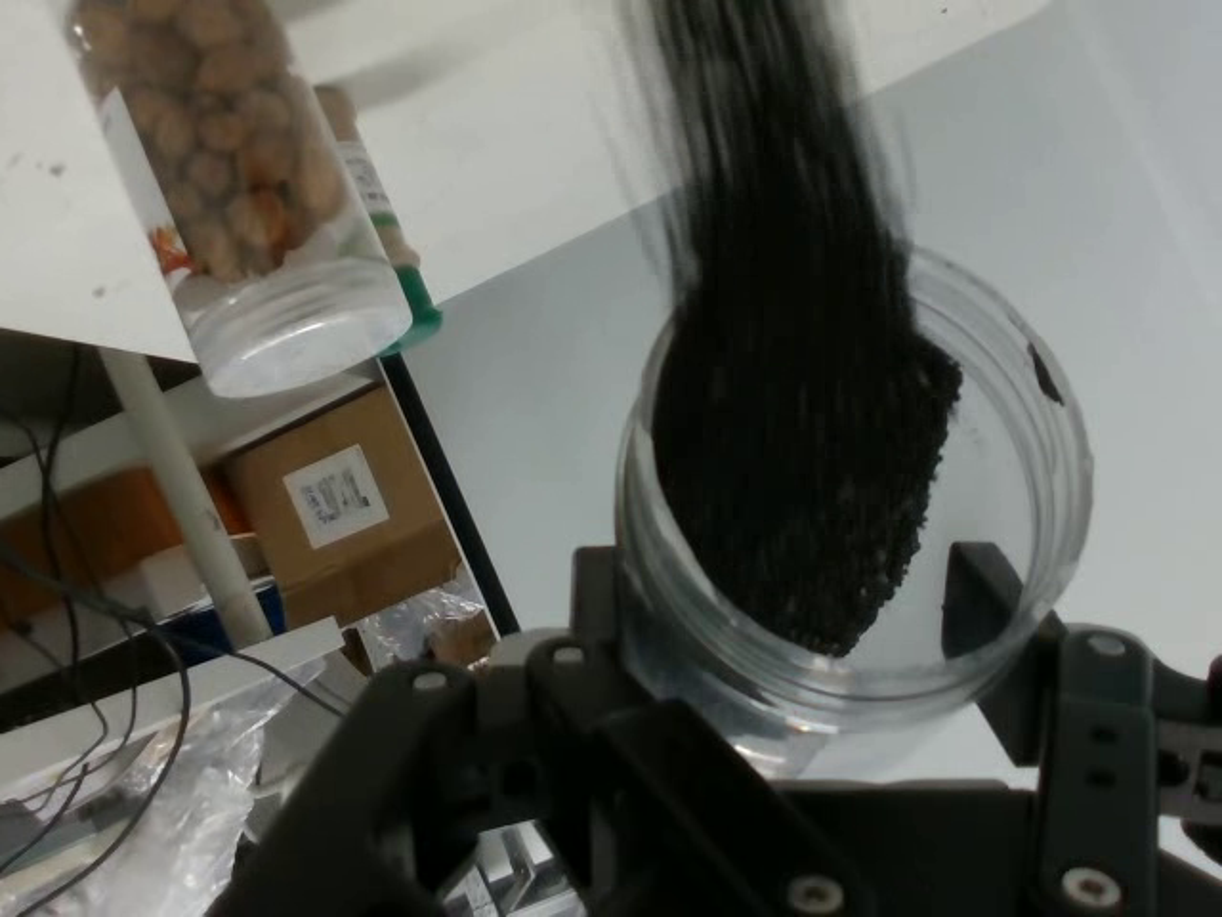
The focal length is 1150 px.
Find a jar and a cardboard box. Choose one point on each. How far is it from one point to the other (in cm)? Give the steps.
Jar: at (277, 276), depth ~ 33.1 cm
Cardboard box: at (337, 497), depth ~ 136.3 cm
Gap in the image plane ~ 25.1 cm
Depth gap = 136.3 - 33.1 = 103.2 cm
Straight-line distance = sqrt(gap in the image plane**2 + depth gap**2) = sqrt(25.1**2 + 103.2**2) = 106.2 cm
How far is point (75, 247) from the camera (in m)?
0.50
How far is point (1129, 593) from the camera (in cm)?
85.3
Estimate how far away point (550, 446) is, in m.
0.96
